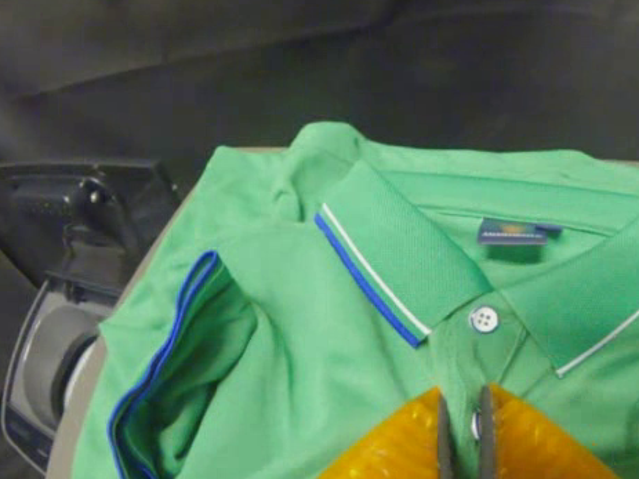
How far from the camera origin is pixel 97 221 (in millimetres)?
406

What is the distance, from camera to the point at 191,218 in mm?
241

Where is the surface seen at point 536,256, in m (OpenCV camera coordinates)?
(0.084, 0.008, 0.160)

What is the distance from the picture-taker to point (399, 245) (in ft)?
0.555

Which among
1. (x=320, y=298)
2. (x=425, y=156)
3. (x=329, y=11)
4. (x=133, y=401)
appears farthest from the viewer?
(x=329, y=11)

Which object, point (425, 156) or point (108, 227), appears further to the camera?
point (108, 227)

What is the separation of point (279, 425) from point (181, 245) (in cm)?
12.3

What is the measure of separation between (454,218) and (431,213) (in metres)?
0.011

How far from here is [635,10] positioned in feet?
1.172

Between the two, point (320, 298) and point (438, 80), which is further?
point (438, 80)

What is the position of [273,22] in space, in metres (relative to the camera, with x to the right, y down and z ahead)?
(-0.083, -0.318, 0.523)

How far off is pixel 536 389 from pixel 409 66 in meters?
0.529

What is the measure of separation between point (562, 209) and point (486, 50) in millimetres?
430

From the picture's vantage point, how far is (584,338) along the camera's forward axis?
0.126 meters

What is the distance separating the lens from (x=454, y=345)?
0.462ft

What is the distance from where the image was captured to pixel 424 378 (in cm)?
14.2

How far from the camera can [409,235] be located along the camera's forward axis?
0.558 ft

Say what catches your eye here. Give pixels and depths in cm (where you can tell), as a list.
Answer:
- green polo shirt (294, 365): 15.9 cm
- washing machine (44, 365)
